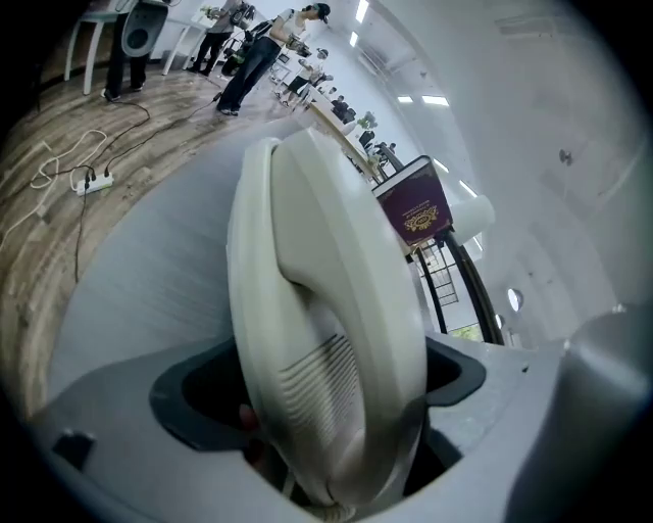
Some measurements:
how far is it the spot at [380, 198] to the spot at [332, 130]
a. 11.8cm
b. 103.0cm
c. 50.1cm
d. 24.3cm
b
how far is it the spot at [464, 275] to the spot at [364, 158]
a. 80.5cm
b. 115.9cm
b
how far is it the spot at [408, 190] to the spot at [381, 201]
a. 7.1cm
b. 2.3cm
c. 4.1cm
a
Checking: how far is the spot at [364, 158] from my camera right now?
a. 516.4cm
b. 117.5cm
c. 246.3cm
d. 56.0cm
b
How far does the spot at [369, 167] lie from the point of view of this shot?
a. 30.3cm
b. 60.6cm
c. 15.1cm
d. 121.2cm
d
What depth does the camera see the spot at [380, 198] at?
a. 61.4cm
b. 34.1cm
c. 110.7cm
b
